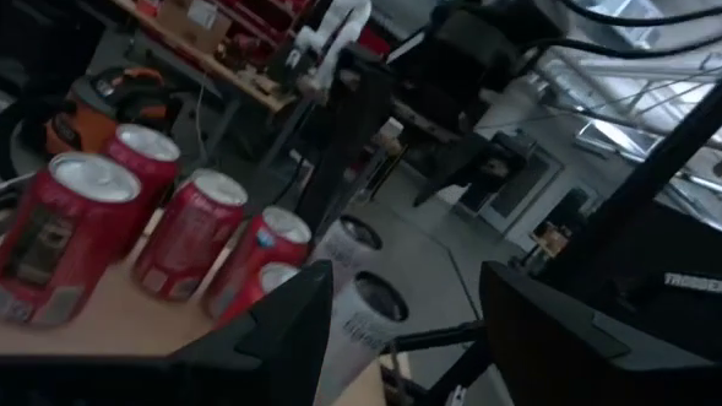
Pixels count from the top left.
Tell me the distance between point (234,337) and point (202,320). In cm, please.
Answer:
37.6
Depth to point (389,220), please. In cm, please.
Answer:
450.5
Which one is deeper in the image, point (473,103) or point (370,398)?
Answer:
point (370,398)
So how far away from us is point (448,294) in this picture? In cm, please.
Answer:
374.2
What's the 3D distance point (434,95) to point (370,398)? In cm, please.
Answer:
34.2
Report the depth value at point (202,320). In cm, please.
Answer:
40.0
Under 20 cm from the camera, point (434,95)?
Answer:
Nope.
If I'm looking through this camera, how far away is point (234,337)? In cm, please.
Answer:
6.4
